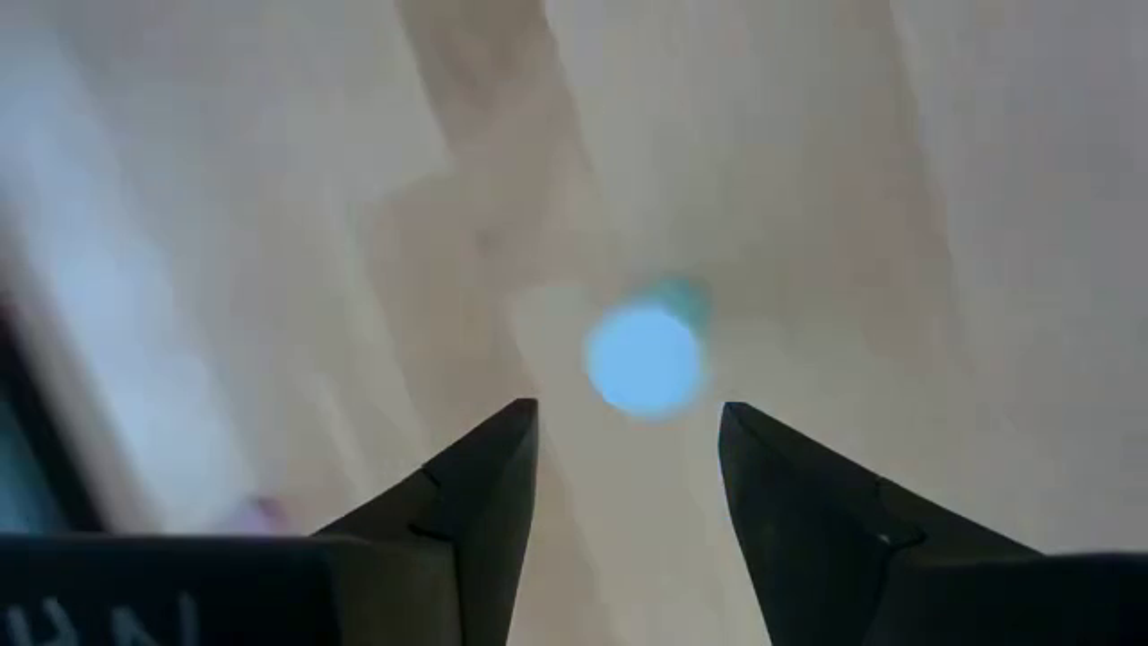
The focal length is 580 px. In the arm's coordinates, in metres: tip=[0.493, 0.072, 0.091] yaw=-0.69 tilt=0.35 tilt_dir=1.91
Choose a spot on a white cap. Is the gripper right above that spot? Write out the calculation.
White cap: pixel (648, 359)
Where the gripper would land: (657, 392)
Offset right in the picture ≈ -0.002 m
Offset up in the picture ≈ 0.007 m
Picture right, in the arm's axes = (cos(yaw), sin(yaw)) = (cos(-0.69), sin(-0.69)) = (0.771, -0.637)
Picture up, in the arm's axes = (-sin(yaw), cos(yaw)) = (0.637, 0.771)
Move = offset right × picture right + offset up × picture up = -0.002 × (0.771, -0.637) + 0.007 × (0.637, 0.771) = (0.003, 0.007) m
Goal = tip + move = (0.493, 0.072) + (0.003, 0.007) = (0.496, 0.079) m
Length of the move = √(0.003² + 0.007²) = 0.008 m
Lined up (within 0.02 m)? 0.008 < 0.02, so yes
